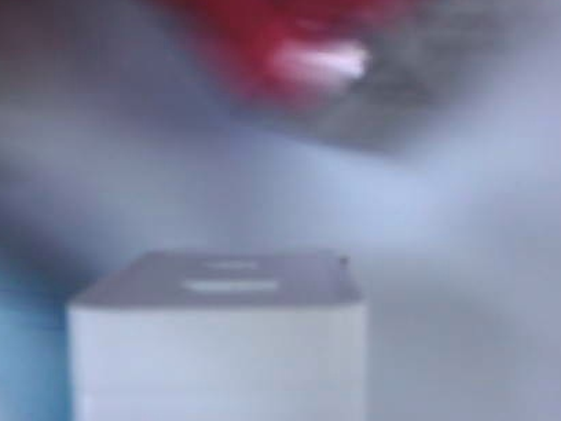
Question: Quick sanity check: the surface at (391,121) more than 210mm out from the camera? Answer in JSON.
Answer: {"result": false}

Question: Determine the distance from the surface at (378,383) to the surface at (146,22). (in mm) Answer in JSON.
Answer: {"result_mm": 113}

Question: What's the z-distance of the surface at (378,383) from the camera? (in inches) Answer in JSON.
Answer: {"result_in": 6.1}

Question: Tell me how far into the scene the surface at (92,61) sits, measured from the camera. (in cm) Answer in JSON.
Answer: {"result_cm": 17.8}

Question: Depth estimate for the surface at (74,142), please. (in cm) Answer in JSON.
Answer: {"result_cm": 18.3}

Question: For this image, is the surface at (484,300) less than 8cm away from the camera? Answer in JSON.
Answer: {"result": false}

